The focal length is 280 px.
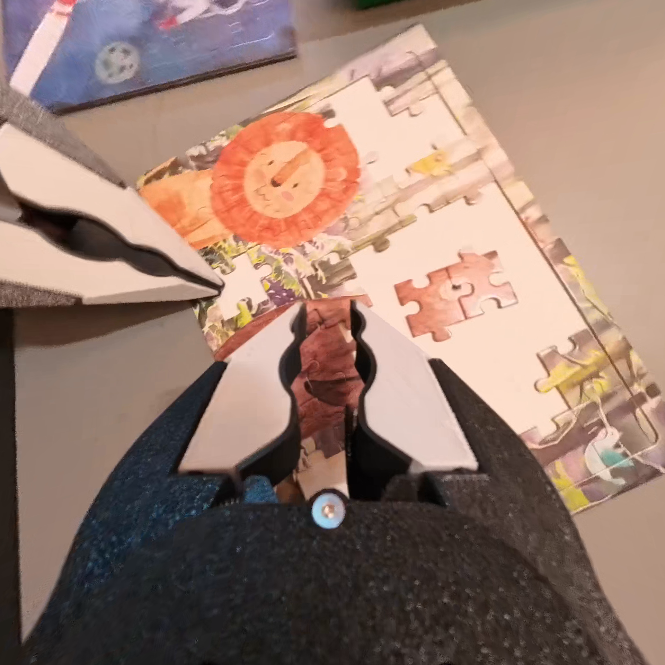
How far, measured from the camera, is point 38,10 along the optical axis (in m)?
0.206

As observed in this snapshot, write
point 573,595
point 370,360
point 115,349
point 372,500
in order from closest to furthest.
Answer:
point 573,595 → point 370,360 → point 372,500 → point 115,349

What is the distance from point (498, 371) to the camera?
16.0cm

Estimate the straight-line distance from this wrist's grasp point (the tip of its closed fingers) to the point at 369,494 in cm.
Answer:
11.0

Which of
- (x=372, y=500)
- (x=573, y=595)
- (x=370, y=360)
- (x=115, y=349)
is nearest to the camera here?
(x=573, y=595)

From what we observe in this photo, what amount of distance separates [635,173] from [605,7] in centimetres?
11.0

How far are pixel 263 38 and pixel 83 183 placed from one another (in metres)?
0.161

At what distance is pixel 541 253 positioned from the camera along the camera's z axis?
0.163 metres

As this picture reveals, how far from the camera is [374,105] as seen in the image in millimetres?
182

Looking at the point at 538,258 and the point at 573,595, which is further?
the point at 538,258

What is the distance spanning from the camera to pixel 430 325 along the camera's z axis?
16.5cm

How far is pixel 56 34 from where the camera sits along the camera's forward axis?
20.3 cm

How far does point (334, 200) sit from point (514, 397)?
0.159 metres

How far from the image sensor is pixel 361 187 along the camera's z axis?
0.177 m

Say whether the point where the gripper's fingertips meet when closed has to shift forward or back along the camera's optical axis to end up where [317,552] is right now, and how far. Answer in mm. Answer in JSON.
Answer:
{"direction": "back", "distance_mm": 106}

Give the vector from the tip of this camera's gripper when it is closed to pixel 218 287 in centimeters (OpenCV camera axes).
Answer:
(-7.1, -1.3, 2.3)

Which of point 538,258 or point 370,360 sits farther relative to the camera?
point 538,258

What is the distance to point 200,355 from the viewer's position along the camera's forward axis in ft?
0.577

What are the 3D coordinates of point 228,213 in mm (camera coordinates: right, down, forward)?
(-68, -78, 183)

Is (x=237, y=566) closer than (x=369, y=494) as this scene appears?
Yes

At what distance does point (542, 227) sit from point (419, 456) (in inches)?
6.71

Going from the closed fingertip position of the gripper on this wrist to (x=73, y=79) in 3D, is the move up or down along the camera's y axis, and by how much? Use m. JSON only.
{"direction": "up", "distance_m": 0.165}

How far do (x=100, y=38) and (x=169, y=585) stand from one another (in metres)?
0.325

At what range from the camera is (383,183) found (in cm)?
17.6

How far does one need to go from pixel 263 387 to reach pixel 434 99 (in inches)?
8.29

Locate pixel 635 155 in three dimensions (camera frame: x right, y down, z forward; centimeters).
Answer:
(17.8, -10.4, 16.4)

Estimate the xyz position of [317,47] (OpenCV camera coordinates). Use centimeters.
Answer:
(-1.0, -19.3, 18.9)
